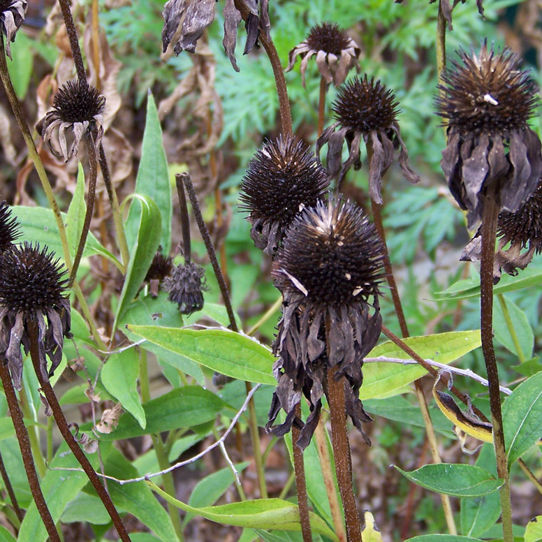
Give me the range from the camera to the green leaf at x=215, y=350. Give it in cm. around 41.9cm
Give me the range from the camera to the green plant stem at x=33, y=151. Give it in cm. around 46.0cm
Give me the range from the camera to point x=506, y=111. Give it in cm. around 34.1cm
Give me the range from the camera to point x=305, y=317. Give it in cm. around 35.3cm
